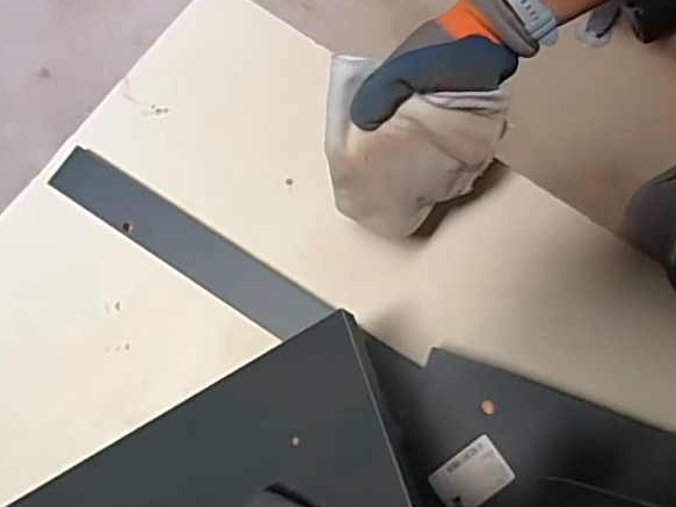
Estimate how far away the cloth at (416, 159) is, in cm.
52.4
